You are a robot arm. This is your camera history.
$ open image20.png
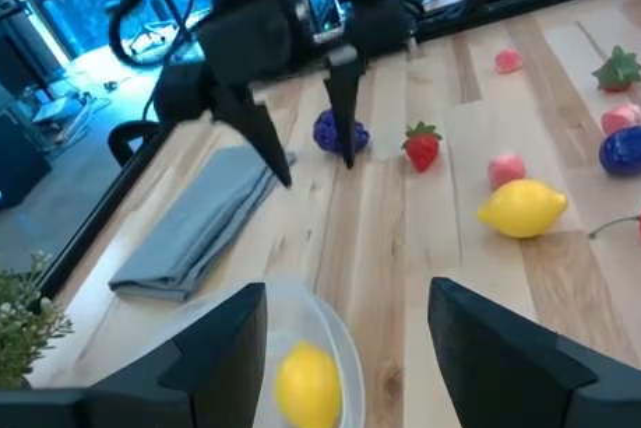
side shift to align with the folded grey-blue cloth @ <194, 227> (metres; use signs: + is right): -0.128
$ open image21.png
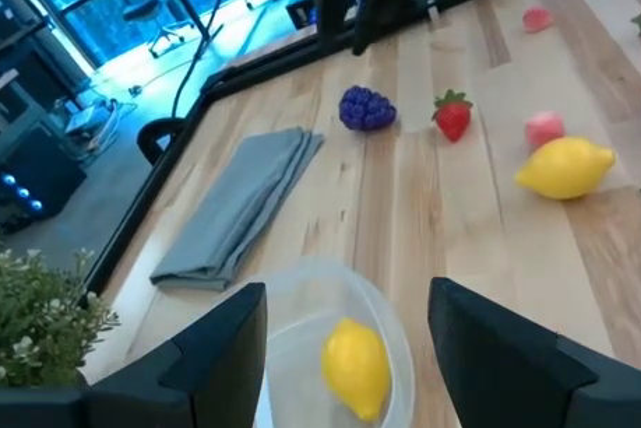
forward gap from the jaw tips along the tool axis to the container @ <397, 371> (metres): 0.112
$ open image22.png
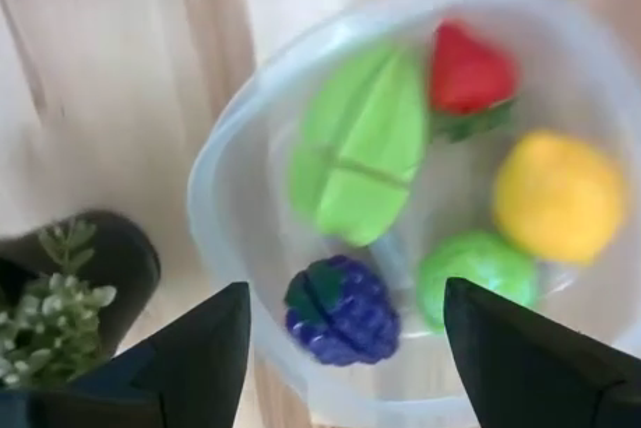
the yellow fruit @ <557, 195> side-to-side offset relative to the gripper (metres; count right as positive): 0.077
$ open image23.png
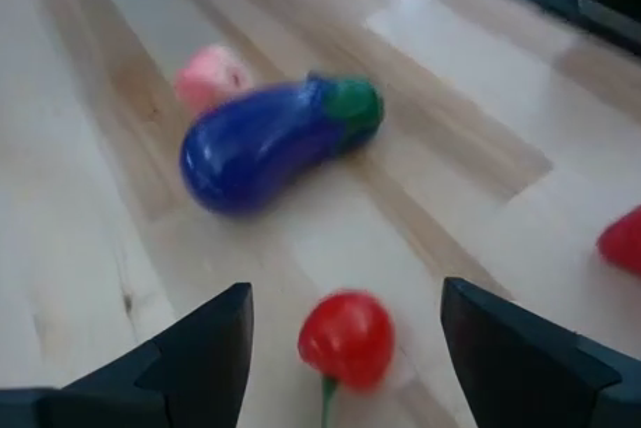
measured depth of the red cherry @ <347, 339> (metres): 0.118
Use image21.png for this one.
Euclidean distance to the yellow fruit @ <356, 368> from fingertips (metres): 0.170
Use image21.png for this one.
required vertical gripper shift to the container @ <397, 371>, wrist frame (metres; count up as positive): -0.109
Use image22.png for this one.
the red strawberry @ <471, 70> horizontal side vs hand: right
